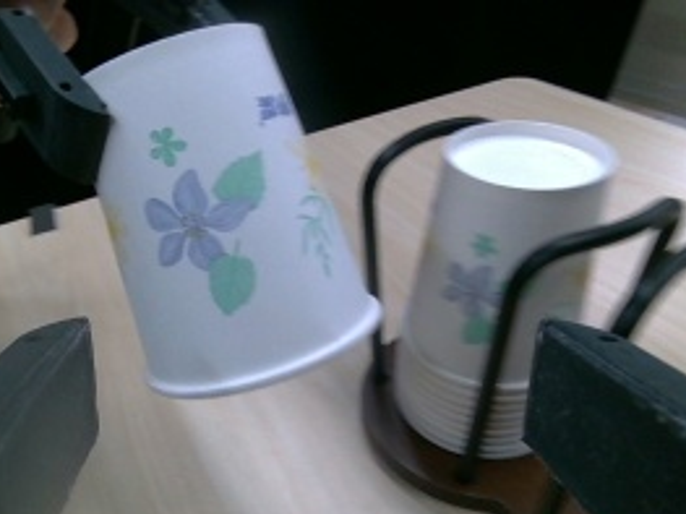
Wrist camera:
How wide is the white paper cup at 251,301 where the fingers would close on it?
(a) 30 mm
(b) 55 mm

b

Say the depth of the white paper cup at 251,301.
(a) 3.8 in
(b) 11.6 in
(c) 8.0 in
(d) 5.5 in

d

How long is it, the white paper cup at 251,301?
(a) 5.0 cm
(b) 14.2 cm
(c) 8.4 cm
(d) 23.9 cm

c

